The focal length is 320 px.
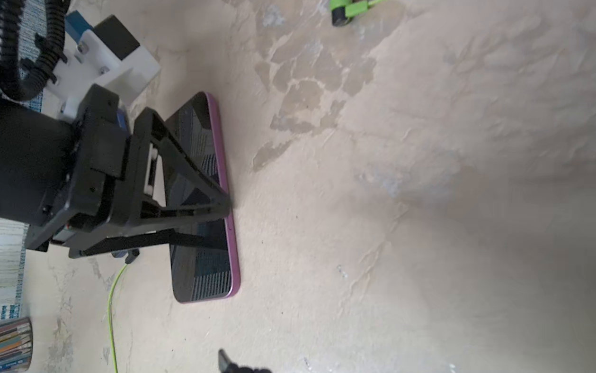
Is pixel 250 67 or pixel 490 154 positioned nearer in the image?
pixel 490 154

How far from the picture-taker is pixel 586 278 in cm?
12.8

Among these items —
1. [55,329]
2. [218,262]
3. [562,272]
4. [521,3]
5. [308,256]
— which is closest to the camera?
[562,272]

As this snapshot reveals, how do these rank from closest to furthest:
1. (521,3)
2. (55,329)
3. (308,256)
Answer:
(521,3), (308,256), (55,329)

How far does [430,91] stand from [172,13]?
0.258 m

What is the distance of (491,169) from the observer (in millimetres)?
148

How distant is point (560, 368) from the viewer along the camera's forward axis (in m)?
0.127

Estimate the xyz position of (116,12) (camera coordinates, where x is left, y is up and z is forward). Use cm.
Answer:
(23.0, 20.4, 38.4)

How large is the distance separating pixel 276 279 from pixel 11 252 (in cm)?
68.4

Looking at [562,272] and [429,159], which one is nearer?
[562,272]

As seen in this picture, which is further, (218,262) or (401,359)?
(218,262)

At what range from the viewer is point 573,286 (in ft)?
0.423

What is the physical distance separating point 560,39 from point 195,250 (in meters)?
0.222

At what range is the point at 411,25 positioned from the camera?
17.5 centimetres

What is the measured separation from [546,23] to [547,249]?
0.081m

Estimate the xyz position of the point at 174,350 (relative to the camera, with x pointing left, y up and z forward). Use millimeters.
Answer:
(103, -128, 244)

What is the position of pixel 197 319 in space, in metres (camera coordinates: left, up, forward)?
(0.080, -0.097, 0.234)

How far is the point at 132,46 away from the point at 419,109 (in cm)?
19.1

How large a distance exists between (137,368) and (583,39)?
1.168 feet

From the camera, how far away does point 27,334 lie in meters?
0.451

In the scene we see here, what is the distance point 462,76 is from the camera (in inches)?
6.25

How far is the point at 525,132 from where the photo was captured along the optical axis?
144 millimetres

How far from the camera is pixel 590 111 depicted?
0.135 metres
